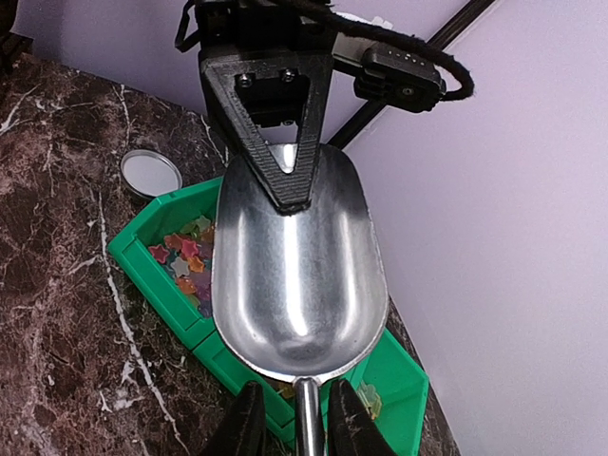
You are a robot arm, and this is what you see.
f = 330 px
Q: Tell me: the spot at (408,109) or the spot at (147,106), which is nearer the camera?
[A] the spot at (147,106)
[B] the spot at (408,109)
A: B
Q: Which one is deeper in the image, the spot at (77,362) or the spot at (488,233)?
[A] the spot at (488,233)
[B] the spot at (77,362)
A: A
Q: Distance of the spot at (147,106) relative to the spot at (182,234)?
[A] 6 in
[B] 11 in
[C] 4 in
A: B
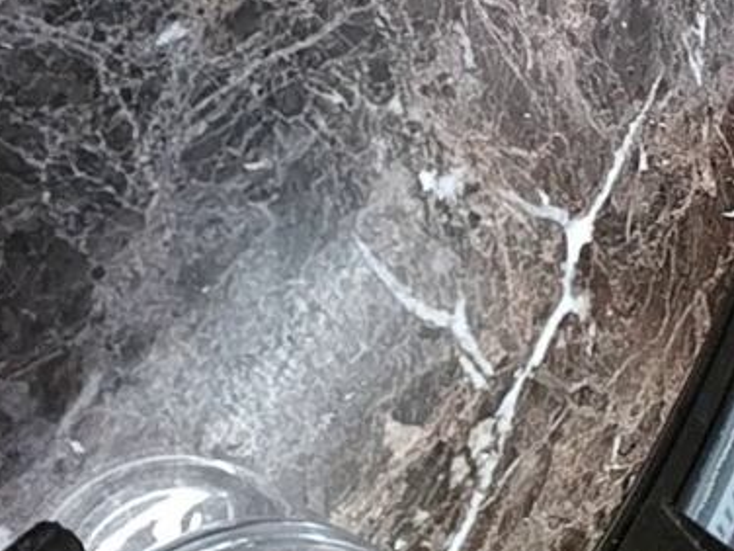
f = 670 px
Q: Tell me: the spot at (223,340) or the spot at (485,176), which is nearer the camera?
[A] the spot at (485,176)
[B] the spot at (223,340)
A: B
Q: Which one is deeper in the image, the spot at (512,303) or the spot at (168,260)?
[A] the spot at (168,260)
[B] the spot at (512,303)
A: B
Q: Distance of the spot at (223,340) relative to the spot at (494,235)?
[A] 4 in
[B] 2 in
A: A
